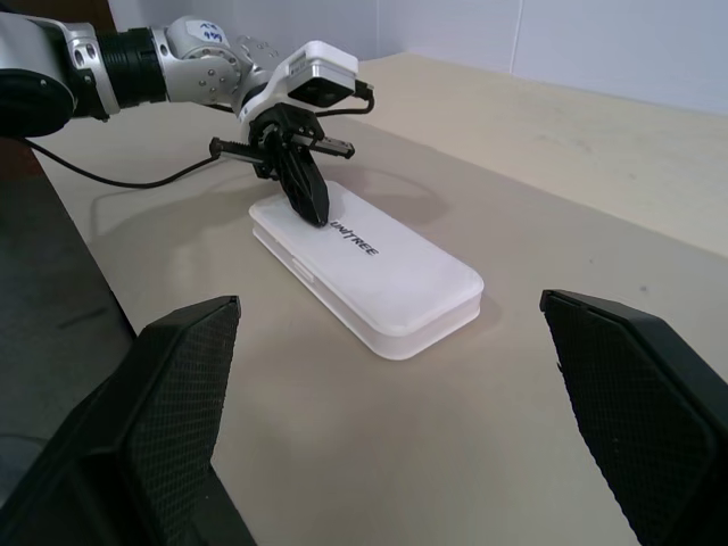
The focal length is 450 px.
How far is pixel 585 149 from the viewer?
1.737ft

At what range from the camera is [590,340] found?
0.270ft

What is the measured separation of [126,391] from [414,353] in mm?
225

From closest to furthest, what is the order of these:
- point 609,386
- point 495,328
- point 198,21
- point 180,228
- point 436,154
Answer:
point 609,386 → point 495,328 → point 198,21 → point 180,228 → point 436,154

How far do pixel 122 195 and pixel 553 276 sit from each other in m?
0.412

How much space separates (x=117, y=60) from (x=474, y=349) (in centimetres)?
32.2

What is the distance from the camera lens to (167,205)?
0.435 m

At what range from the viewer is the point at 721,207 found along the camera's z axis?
0.408 meters

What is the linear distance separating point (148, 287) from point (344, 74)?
0.700 ft

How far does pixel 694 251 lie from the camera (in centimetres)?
35.1

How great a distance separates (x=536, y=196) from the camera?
0.433 metres

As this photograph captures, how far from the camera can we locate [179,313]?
0.276ft

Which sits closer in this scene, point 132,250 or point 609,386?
point 609,386

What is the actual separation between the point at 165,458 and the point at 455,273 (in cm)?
26.2

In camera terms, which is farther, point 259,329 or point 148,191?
point 148,191

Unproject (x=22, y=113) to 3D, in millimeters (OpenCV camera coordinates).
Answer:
(-225, -107, 296)

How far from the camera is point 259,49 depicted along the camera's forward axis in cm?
37.0

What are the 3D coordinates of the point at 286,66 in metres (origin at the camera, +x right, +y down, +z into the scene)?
(-0.052, -0.148, 0.321)

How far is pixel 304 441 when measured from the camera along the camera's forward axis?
0.748 ft

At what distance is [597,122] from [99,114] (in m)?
0.596

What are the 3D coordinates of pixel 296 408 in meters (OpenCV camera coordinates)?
(-0.034, 0.075, 0.245)

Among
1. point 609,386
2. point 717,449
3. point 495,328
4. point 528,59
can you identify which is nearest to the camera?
point 717,449

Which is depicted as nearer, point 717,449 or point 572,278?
point 717,449
